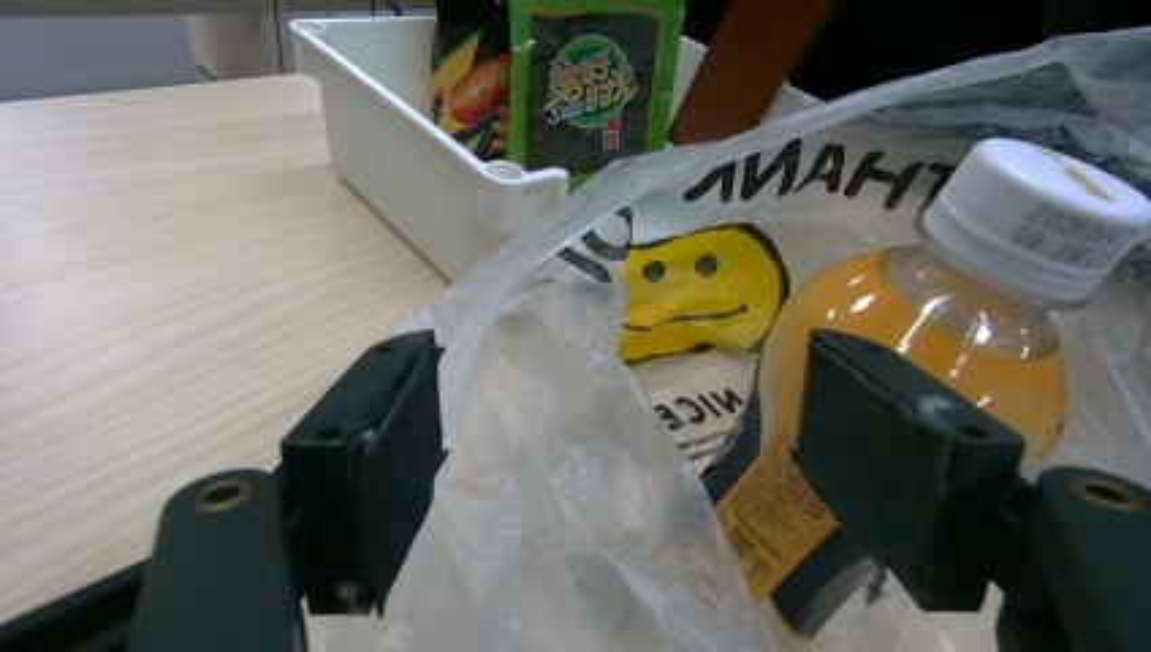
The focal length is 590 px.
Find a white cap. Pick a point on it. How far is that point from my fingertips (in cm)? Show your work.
Where the fingertips would meet: at (626, 366), depth ≈ 11.4 cm
White cap: at (1038, 221), depth ≈ 9.8 cm
Forward = object depth − fingertip depth = 9.8 − 11.4 = -1.6 cm
Right of the fingertips ≈ 6.8 cm
Down from the fingertips ≈ -2.5 cm
Distance = √(forward² + right² + down²) = √((-1.6)² + 6.8² + (-2.5)²) = 7.4 cm
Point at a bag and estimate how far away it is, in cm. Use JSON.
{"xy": [549, 406], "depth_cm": 19.2}
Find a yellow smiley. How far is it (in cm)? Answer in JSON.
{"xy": [704, 278], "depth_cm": 29.5}
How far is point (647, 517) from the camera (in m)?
0.173
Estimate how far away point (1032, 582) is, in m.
0.060
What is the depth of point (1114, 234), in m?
0.095
